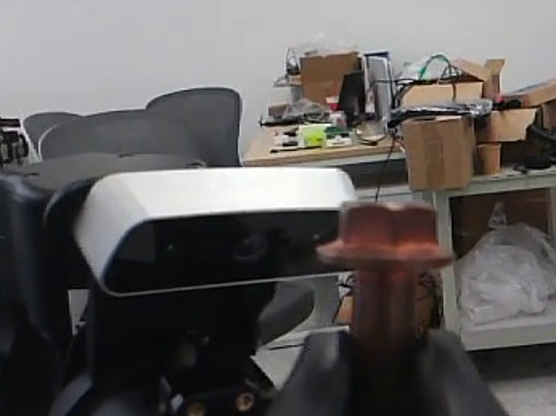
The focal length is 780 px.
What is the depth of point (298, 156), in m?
2.775
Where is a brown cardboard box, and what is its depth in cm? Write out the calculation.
Location: (322, 73)
Edge pixels: (328, 56), (332, 97)
Size in the image = sqrt((332 - 328)^2 + (97 - 56)^2) = 41 px
Actual size: about 19.1 cm
Depth = focal length * actual size / size in the image = 780 * 19.1 / 41 = 363.4 cm
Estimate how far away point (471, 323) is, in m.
2.438
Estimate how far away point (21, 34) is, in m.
3.587
